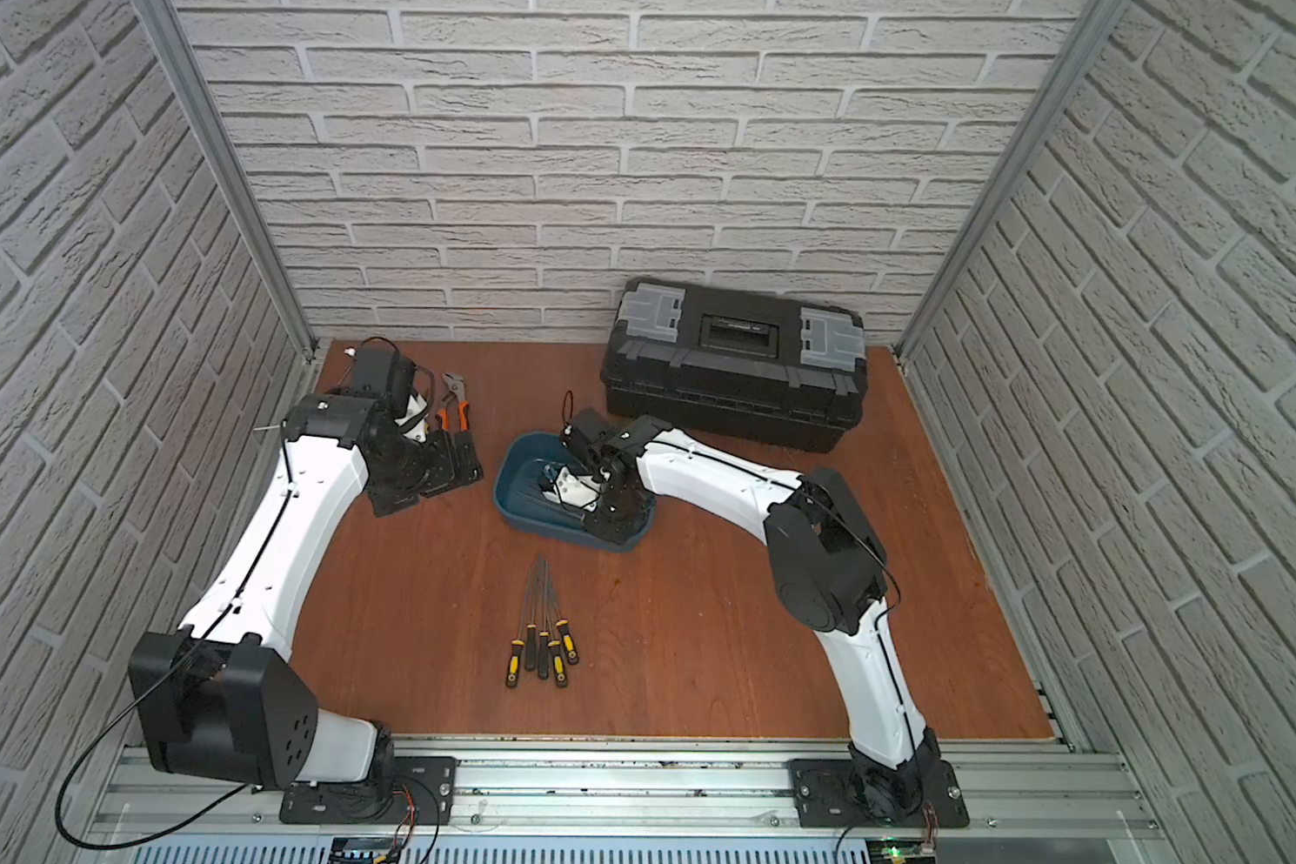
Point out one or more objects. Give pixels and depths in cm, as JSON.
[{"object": "file two yellow black handle", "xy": [530, 632], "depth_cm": 87.2}, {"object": "file four yellow black handle", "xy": [560, 670], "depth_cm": 83.7}, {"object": "file three yellow black handle", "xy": [543, 640], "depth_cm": 86.7}, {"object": "file seven yellow black handle", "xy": [605, 526], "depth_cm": 86.0}, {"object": "file five yellow black handle", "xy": [569, 648], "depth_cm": 85.6}, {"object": "file one yellow black handle", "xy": [513, 666], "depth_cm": 84.1}]
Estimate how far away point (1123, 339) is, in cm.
77.6
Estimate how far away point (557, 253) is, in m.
1.116
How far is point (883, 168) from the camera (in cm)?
98.5
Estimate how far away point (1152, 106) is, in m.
0.740
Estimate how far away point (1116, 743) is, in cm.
79.3
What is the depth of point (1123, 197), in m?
0.781
